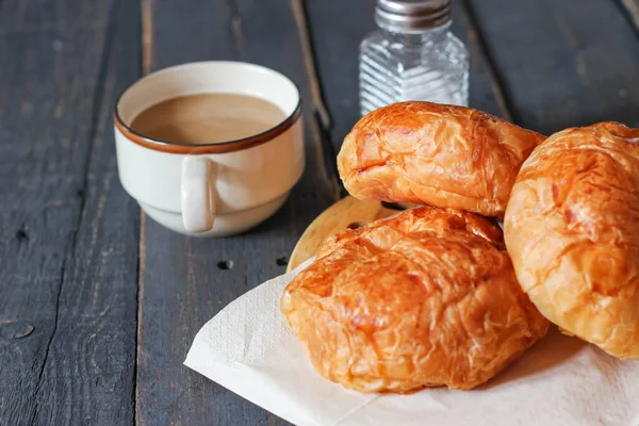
**Question:** The coffee crema — depth (cm)? No need to be exact. Return JSON.
**Answer:** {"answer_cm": 64}

**Question:** I need to know which is nearer the camera, the cup handle or the pastry crust seen at <413, 305>. Return JSON.
**Answer:** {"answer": "pastry crust"}

**Question:** What's the z-distance of the cup rim from the camera (cm)? No need to be exact. Return JSON.
**Answer:** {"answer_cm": 59}

**Question:** Which one's nearer, the spot at <149, 263> or the spot at <547, 94>? Return JSON.
**Answer:** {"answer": "spot at <149, 263>"}

**Question:** Using depth, how far is the cup handle seen at <198, 194> from the pastry crust seen at <413, 305> (cm)? No need to be exact. Return JSON.
**Answer:** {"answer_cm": 13}

**Question:** Is the spot at <460, 149> nearer the camera than the spot at <230, 238>, or is it the reverse? Return JSON.
**Answer:** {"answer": "spot at <460, 149>"}

**Question:** Give the depth of the white ceramic cup relative to the camera. (Unit: cm) No need to be exact. Return JSON.
**Answer:** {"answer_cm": 59}

